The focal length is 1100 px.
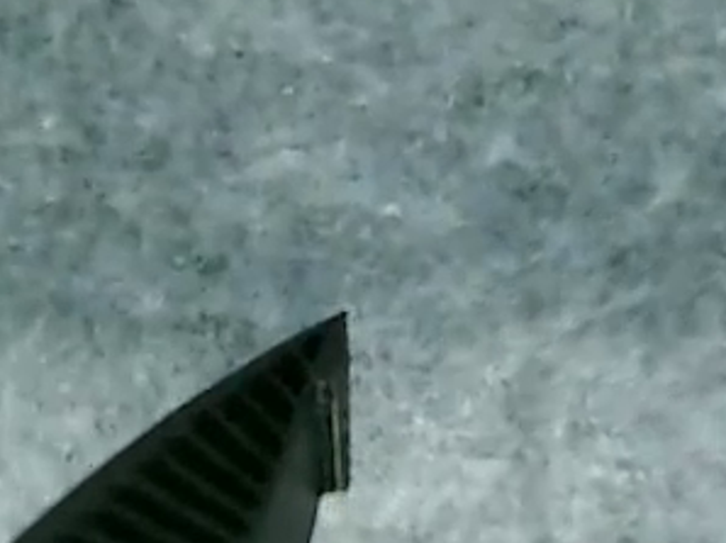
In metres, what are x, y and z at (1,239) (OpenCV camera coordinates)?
(-0.040, -0.004, 0.124)

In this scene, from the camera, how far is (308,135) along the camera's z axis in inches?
4.61

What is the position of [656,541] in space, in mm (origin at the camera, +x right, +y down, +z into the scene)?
(34, 31, 128)

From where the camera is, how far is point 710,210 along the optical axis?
0.380 feet

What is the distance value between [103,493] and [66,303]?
0.108ft

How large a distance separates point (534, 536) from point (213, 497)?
0.147ft

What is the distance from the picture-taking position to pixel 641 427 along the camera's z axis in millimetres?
124

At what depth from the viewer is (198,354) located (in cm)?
12.6

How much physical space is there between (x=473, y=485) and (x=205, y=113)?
2.05 inches

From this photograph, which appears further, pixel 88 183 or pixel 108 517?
pixel 88 183

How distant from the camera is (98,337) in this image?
4.97 inches

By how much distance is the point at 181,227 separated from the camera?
122 millimetres

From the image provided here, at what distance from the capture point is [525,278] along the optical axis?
0.394 ft

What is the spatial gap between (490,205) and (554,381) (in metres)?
0.02

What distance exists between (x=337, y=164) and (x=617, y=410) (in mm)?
42

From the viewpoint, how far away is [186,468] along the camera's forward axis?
103 millimetres

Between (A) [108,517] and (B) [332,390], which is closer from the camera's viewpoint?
(A) [108,517]

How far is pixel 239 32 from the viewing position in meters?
0.11

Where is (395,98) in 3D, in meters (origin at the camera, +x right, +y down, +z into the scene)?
(0.003, -0.018, 0.115)

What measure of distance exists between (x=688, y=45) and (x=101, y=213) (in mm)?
65

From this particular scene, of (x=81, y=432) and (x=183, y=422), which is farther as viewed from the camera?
(x=81, y=432)
